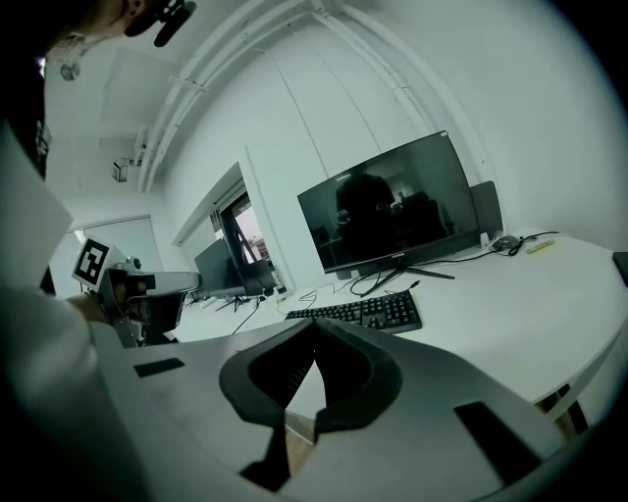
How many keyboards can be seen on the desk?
There is one keyboard on the desk.
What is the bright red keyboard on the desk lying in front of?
The keyboard is black, and it's in front of a monitor.
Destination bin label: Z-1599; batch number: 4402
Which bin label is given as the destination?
The destination bin label is Z-1599.
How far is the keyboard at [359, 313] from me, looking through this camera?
39.6 cm
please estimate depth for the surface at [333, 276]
86.2 cm
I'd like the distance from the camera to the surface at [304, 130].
75.9 cm
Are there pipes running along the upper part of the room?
Yes, white pipes.
